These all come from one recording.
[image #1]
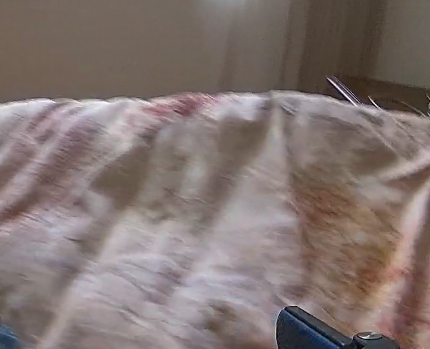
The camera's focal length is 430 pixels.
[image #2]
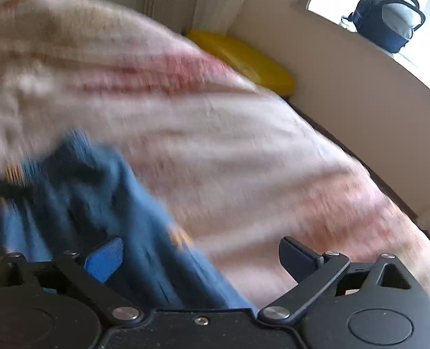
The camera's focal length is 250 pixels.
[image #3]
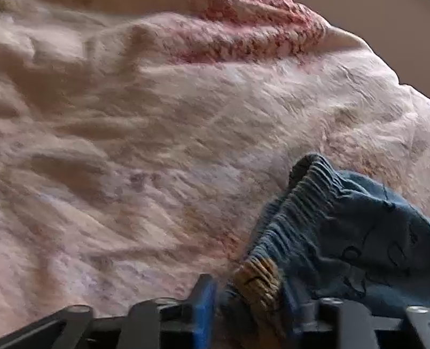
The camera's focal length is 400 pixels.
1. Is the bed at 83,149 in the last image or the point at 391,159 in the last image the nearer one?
The bed at 83,149 in the last image
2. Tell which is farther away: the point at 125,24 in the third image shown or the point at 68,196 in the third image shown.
The point at 125,24 in the third image shown
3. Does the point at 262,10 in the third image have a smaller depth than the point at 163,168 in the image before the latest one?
No
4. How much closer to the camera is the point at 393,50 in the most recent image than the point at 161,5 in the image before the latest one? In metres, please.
0.256 m
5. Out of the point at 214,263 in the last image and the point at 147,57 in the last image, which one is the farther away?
The point at 147,57 in the last image
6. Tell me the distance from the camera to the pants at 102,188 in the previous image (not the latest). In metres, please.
0.192 m
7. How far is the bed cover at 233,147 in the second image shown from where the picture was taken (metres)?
0.258 m
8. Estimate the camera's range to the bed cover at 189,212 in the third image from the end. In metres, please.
0.335 m
